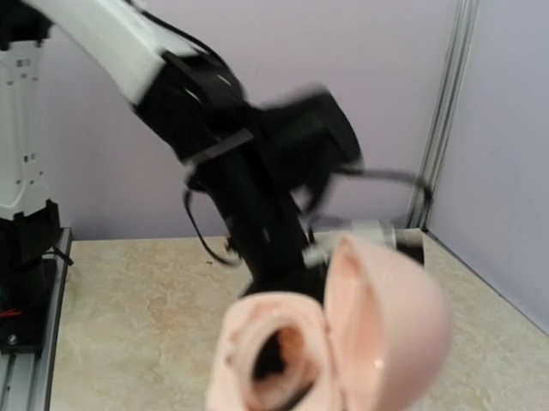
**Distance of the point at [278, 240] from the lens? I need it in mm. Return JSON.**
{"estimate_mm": 348}

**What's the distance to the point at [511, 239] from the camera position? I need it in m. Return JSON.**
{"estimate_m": 0.735}

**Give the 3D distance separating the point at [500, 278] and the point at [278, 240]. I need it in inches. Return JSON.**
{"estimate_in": 23.7}

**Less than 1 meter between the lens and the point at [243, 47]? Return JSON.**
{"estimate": true}

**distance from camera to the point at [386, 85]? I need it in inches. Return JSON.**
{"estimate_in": 32.6}

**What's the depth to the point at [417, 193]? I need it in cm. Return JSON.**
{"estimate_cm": 95.6}

